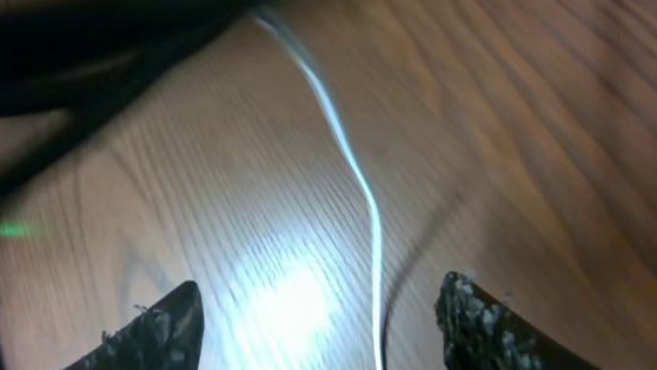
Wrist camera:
Q1. Estimate depth: point [316, 114]. [centimeters] Number only.
A1. 22.5

Q2. What's the distance to point [187, 232] from the camera position? [centimeters] Number only.
A2. 24.9

Q3. is point [594, 134] further away than 9 cm from cam
A3. yep

Q4. Estimate the real-world distance between point [67, 111] and point [597, 262]. [centimeters] Number only.
A4. 38.0

Q5. please estimate depth for point [380, 111]
[centimeters] Number only.
A5. 21.1

Q6. Any idea how far point [187, 232] is from point [316, 114]? [centimeters] Number only.
A6. 11.5

Q7. Which one is less deep in the scene, point [597, 262] or point [67, 111]?
A7. point [597, 262]

